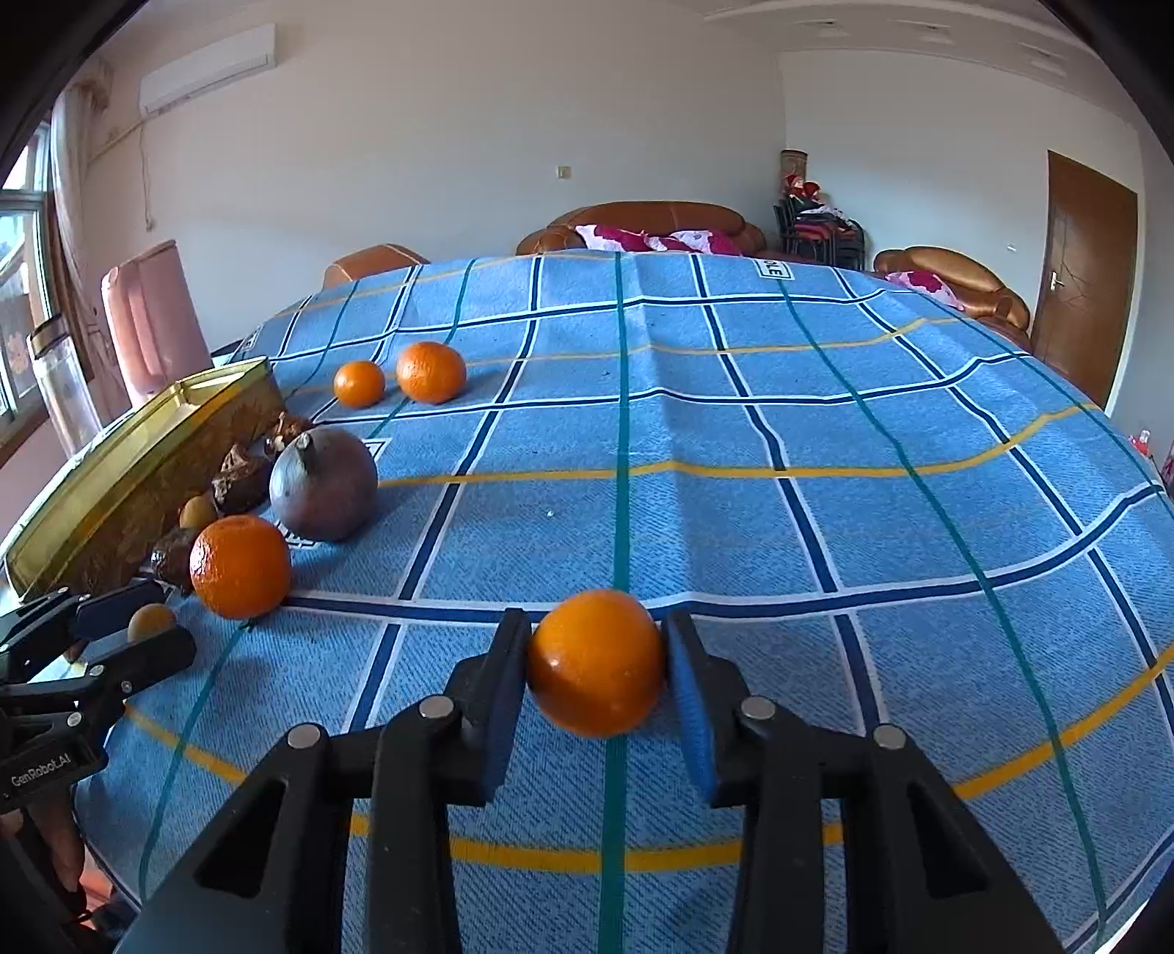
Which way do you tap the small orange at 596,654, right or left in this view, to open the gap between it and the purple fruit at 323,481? Right
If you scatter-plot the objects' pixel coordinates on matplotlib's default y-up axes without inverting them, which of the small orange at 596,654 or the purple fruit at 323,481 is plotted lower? The purple fruit
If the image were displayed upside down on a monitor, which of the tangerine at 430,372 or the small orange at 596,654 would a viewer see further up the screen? The small orange
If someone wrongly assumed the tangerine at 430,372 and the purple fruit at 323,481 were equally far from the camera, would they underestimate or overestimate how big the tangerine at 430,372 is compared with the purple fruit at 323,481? Underestimate
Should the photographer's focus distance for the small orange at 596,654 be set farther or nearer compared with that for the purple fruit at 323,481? Nearer
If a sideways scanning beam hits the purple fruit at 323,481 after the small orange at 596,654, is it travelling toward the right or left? Left
